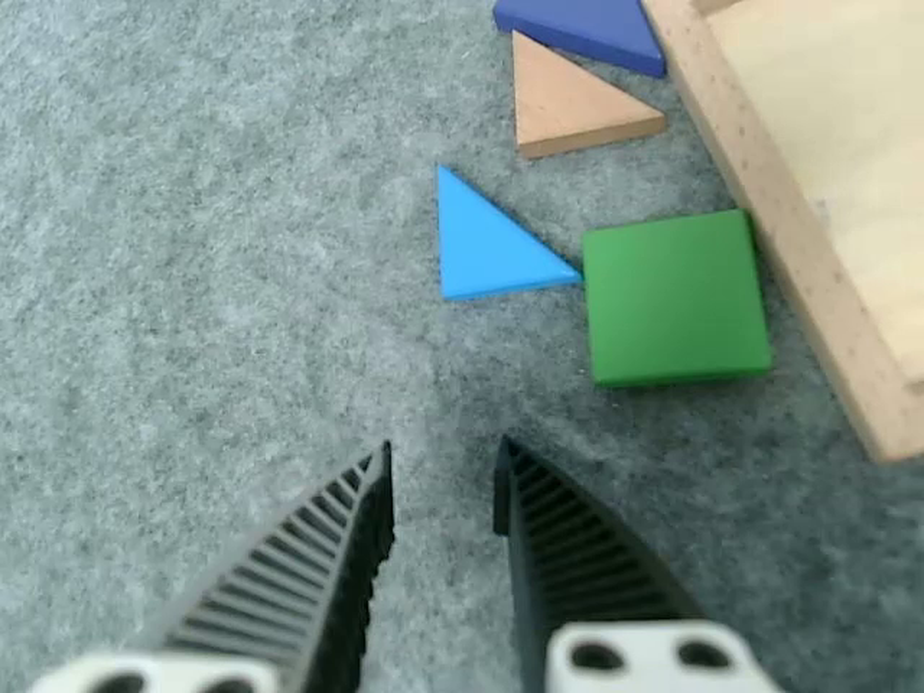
which direction does the green square need to be dragged to reach the light blue triangle near x=488, y=256, right or left?
left
Is a gripper opening of 5cm wide enough to fit around the green square?
Yes
In image coordinates, must the light blue triangle near x=488, y=256 move up or down to reach the tan triangle near x=569, y=109?
up
For moving the green square to the tan triangle near x=569, y=109, state the direction in the image: up or down.
up
